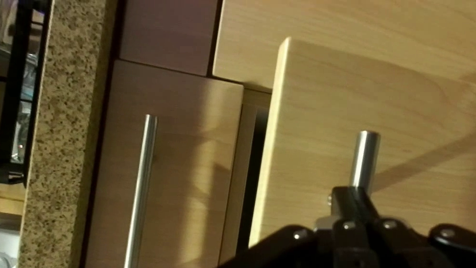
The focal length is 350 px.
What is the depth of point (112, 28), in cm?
31.4
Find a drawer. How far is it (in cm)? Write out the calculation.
Pixel: (192, 102)
Edge pixels: (94, 202), (223, 221)
Size in the image = √((223 - 94)² + (221 - 202)²) = 130 px
Real size ≈ 12.1 cm
Depth = focal length · real size / size in the image = 350 · 12.1 / 130 = 32.6 cm
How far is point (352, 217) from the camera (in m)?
0.136
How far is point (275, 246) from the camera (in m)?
0.113
